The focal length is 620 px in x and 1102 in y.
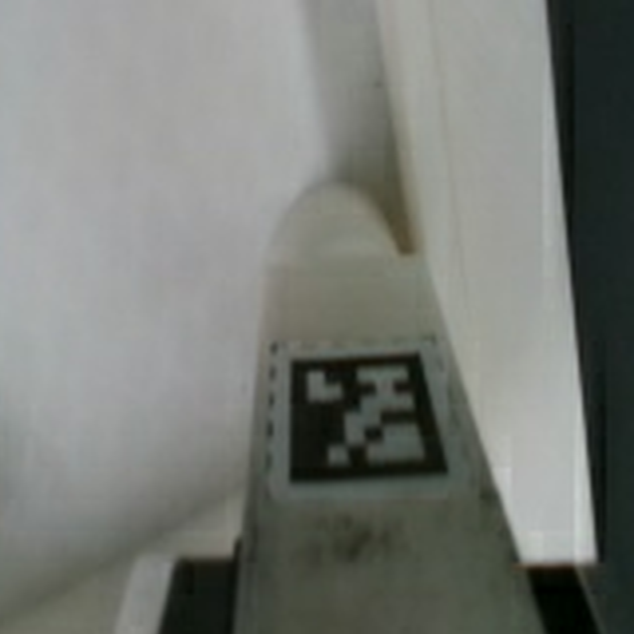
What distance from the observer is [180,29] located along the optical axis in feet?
0.43

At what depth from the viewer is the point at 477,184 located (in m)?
0.12

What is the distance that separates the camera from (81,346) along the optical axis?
0.467 ft

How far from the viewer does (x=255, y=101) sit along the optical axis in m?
0.14

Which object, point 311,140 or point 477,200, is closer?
point 477,200

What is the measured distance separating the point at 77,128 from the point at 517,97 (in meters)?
0.09

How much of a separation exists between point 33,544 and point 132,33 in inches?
2.84

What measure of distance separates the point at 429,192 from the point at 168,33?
0.191ft

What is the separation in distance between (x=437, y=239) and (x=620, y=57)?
0.06m

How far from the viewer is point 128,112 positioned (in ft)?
0.44

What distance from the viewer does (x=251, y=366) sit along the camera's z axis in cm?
14.6

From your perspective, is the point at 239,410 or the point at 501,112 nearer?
the point at 501,112

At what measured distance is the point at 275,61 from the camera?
133 mm

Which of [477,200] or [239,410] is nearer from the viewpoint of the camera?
[477,200]

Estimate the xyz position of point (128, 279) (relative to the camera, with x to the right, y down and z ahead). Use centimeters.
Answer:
(-4.2, -0.5, 14.0)

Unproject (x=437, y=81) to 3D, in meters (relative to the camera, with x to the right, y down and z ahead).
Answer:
(0.022, -0.024, 0.112)

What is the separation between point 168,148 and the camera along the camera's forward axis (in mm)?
135

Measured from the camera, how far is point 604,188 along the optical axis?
0.491 ft

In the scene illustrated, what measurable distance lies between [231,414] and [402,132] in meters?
0.06

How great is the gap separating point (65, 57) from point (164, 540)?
65mm

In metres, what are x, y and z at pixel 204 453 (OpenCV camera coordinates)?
(-0.027, 0.018, 0.149)
